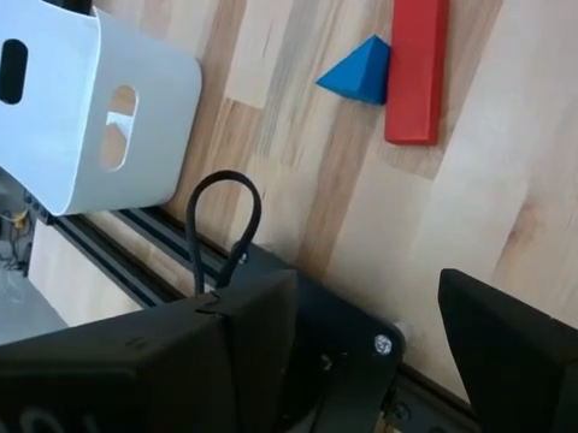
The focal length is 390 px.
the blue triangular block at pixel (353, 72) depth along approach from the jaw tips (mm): 116
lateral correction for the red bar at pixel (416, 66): right
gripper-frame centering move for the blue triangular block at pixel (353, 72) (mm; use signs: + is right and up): (1, 59)
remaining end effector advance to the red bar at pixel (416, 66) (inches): 4.5
